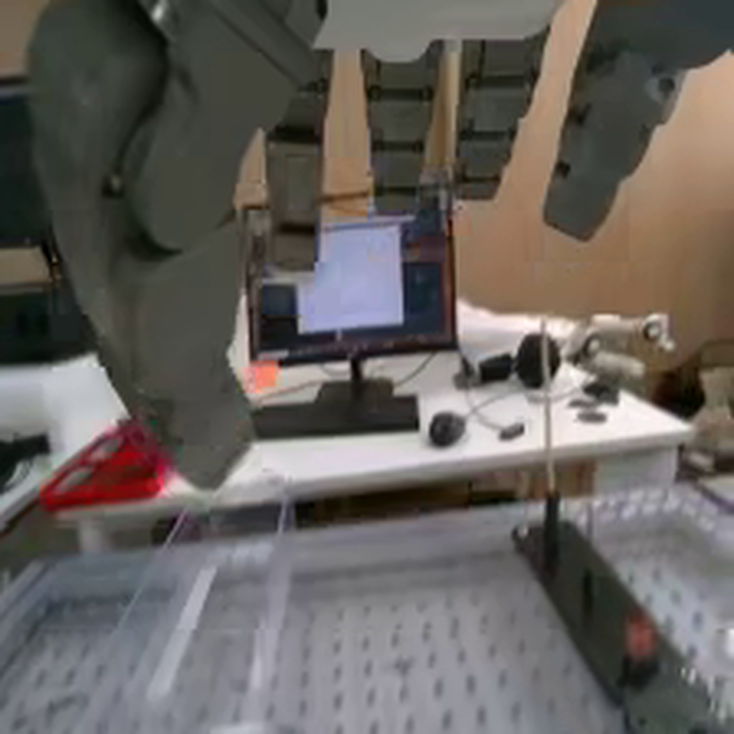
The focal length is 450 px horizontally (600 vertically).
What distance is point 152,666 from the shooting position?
1.183ft

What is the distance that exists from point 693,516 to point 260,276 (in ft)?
3.172

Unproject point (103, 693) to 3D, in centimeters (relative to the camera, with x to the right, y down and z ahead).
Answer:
(-20.4, 18.8, 33.8)

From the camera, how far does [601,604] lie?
37.4 cm

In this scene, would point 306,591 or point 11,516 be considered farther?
point 11,516

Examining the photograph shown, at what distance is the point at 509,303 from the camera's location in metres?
2.577

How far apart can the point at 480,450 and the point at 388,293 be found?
0.419 m

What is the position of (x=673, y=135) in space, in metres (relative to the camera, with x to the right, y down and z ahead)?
(1.788, -1.025, 2.638)

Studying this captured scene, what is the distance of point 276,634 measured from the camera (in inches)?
14.84

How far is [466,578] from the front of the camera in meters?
0.427

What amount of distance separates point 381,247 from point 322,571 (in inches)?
30.43

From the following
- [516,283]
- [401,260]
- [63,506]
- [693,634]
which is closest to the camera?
[693,634]

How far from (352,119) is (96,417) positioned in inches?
74.15

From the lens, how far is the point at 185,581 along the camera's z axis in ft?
1.399

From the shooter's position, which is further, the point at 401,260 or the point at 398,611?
the point at 401,260

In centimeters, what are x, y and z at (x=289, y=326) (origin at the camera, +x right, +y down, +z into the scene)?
(-20.9, -7.6, 114.9)

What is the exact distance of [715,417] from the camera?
2140 millimetres

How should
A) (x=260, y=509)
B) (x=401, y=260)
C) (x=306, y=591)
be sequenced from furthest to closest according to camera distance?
1. (x=401, y=260)
2. (x=260, y=509)
3. (x=306, y=591)

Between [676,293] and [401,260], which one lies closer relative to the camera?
[401,260]

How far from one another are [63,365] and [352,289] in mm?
699

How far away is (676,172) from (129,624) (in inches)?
127.04

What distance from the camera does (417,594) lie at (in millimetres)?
414

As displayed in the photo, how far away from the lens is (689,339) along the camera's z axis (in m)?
2.804
